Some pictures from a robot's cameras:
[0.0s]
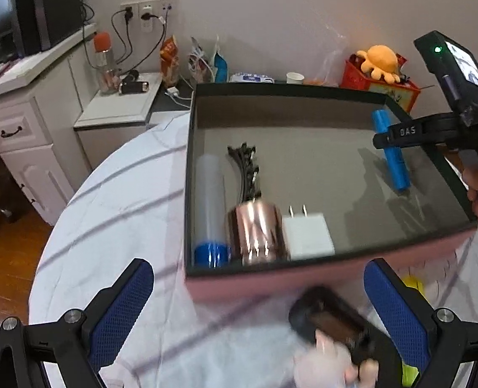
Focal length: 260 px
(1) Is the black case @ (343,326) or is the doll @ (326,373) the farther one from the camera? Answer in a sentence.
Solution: Ranking the black case @ (343,326) and the doll @ (326,373) by depth, the farther comes out as the black case.
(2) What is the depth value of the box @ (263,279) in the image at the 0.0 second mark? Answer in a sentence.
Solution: The estimated depth of the box @ (263,279) in the image at the 0.0 second mark from the camera is 16.3 cm.
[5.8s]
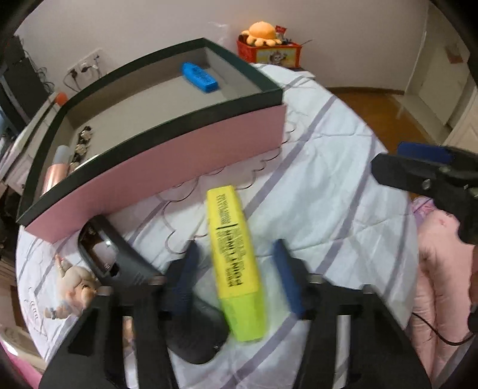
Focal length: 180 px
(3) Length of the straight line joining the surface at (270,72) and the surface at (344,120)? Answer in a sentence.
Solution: Taking depth into account, the surface at (270,72) and the surface at (344,120) are 13.8 cm apart.
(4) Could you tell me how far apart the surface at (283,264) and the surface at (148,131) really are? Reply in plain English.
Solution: Straight-line distance, the surface at (283,264) to the surface at (148,131): 11.0 cm.
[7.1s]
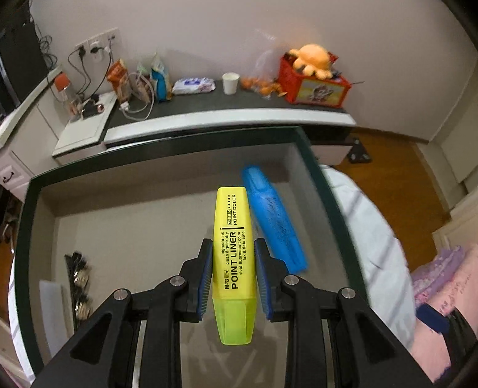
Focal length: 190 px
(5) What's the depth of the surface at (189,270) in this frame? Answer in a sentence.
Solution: The estimated depth of the surface at (189,270) from the camera is 8.1 cm.
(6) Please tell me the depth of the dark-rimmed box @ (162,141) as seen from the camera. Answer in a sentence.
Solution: From where the picture was taken, the dark-rimmed box @ (162,141) is about 13.6 cm away.
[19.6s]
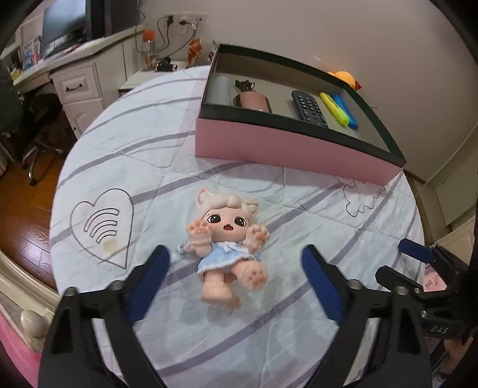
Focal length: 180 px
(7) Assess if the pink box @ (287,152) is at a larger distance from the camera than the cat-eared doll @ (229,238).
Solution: yes
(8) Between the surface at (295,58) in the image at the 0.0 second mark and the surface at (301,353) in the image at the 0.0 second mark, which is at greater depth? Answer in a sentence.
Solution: Measured from the camera, the farther of the surface at (295,58) in the image at the 0.0 second mark and the surface at (301,353) in the image at the 0.0 second mark is the surface at (295,58) in the image at the 0.0 second mark.
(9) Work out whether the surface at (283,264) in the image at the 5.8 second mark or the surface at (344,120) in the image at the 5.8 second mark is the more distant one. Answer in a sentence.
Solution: From the camera's viewpoint, the farther of the surface at (283,264) in the image at the 5.8 second mark and the surface at (344,120) in the image at the 5.8 second mark is the surface at (344,120) in the image at the 5.8 second mark.
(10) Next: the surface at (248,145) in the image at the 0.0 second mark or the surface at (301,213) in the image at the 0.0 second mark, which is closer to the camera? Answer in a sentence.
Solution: Comparing the surface at (248,145) in the image at the 0.0 second mark and the surface at (301,213) in the image at the 0.0 second mark, the smaller distance from the camera belongs to the surface at (301,213) in the image at the 0.0 second mark.
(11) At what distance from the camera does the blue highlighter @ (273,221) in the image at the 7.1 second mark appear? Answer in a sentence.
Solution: The blue highlighter @ (273,221) in the image at the 7.1 second mark sits 15.2 cm from the camera.
